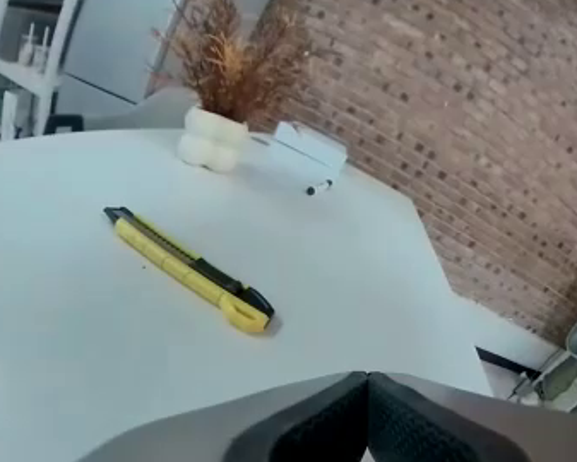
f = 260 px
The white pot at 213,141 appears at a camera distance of 15.0 in.
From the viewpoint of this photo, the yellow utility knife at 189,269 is 7.8 in away.
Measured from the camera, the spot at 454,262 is 50.1 in away.
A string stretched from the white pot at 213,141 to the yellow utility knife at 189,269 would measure 9.6 in.
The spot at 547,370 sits 46.0 in from the camera.
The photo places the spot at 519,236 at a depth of 43.1 in.
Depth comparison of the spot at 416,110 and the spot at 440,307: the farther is the spot at 416,110.
